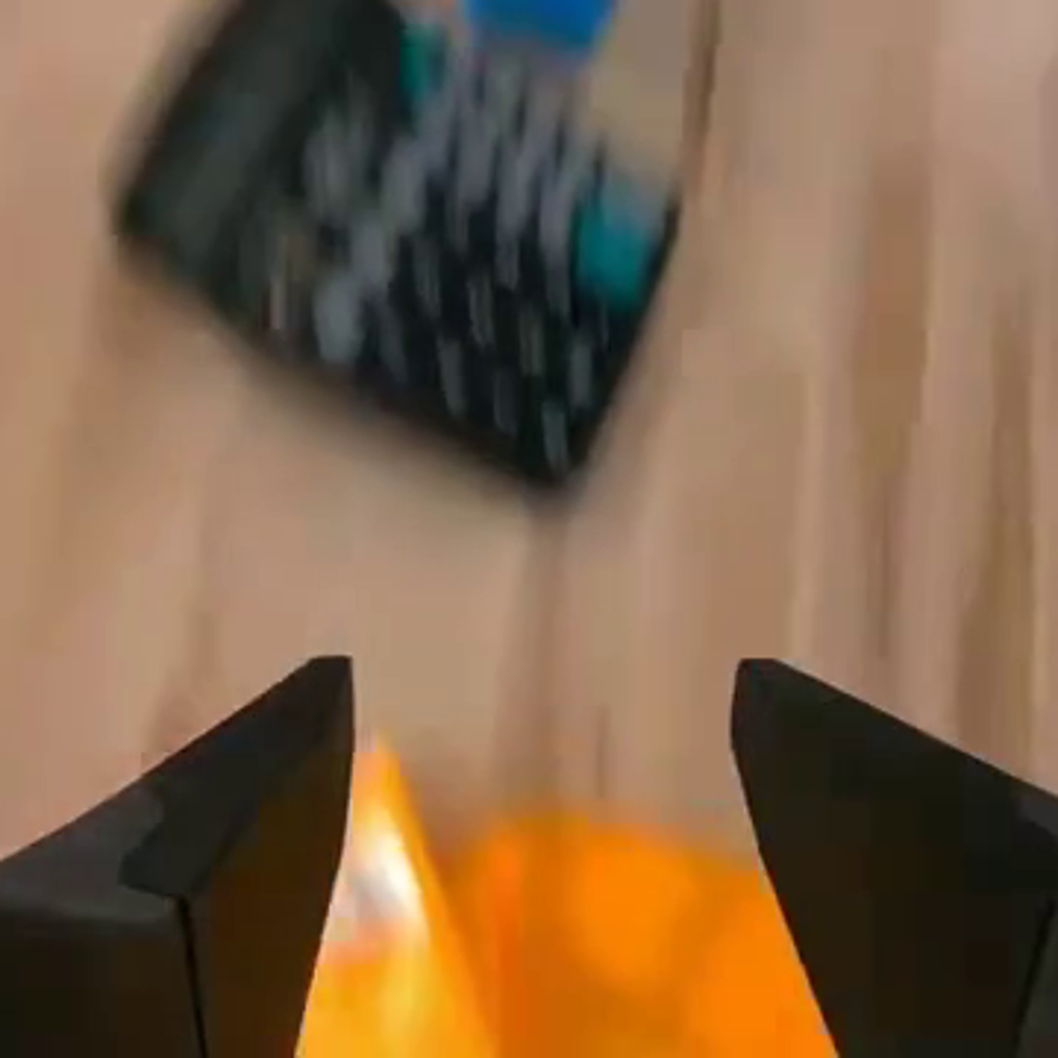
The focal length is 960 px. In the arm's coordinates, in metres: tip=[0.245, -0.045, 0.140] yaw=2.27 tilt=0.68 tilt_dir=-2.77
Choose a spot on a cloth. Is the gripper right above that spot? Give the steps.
Cloth: at (533, 941)
Where the gripper would land: (369, 763)
Gap right in the image ≈ 0.045 m
Gap up in the image ≈ -0.043 m
Image right, in the arm's axes = (cos(yaw), sin(yaw)) = (cos(2.27), sin(2.27)) = (-0.644, 0.765)
Image up, in the arm's axes = (-sin(yaw), cos(yaw)) = (-0.765, -0.644)
Move = gap right · image right + gap up · image up = 0.045 · (-0.644, 0.765) + (-0.043) · (-0.765, -0.644) = (0.004, 0.062) m
Goal = tip + move = (0.245, -0.045) + (0.004, 0.062) = (0.249, 0.017) m
Distance to move = √(0.004² + 0.062²) = 0.062 m
Lined up (within 0.02 m)? 0.062 ≥ 0.02, so no
